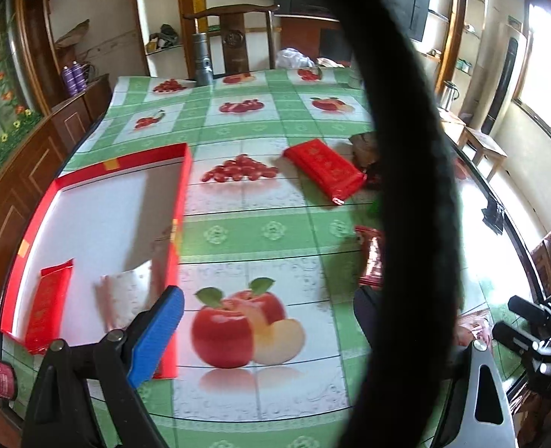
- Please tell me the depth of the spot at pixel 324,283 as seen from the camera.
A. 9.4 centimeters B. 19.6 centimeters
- B
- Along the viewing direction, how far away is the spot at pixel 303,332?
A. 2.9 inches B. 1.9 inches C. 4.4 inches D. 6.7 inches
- D
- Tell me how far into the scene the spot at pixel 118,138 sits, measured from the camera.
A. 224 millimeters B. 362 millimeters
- B
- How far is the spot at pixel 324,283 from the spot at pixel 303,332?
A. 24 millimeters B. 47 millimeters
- B
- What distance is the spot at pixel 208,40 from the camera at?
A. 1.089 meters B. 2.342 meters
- A
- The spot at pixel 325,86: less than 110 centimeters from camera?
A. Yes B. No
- A
